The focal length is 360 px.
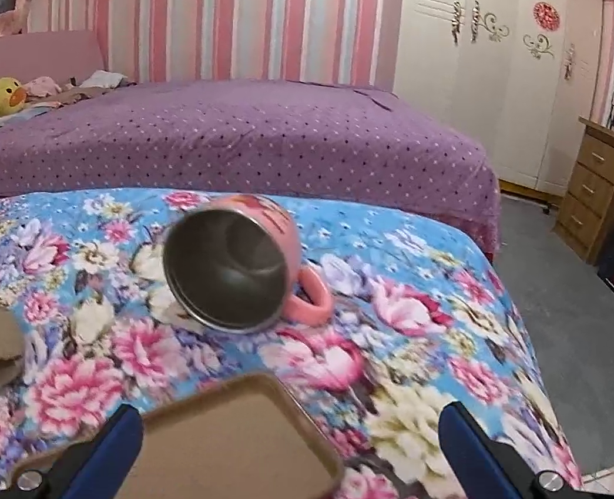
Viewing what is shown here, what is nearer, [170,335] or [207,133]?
[170,335]

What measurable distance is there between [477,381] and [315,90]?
1.786 metres

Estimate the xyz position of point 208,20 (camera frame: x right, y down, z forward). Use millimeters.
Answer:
(-708, -1785, 2308)

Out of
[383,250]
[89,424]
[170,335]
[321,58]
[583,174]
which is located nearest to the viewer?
[89,424]

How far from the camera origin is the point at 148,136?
2.771 ft

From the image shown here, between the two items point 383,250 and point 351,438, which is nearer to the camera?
point 351,438

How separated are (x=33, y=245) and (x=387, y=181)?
783mm

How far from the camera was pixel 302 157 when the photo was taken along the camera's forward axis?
86.4 centimetres

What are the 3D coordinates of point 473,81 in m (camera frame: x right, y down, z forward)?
(1.058, -1.100, 1.971)

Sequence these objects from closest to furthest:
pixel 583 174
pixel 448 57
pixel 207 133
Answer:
pixel 207 133 < pixel 583 174 < pixel 448 57

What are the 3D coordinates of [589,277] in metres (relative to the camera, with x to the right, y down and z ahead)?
(1.435, 0.082, 1.422)

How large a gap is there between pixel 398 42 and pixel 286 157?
5.198 feet

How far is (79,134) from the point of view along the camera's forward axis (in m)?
0.853

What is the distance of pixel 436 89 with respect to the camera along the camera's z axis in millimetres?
2013

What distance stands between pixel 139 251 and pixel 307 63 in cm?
265.4

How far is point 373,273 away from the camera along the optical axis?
267 millimetres

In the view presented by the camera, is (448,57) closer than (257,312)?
No

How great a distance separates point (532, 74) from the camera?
189.3 centimetres

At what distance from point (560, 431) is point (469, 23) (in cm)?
240.3

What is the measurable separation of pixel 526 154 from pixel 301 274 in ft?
8.453

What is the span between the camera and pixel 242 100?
1190 mm

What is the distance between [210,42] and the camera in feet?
7.860

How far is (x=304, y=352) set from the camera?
7.81 inches
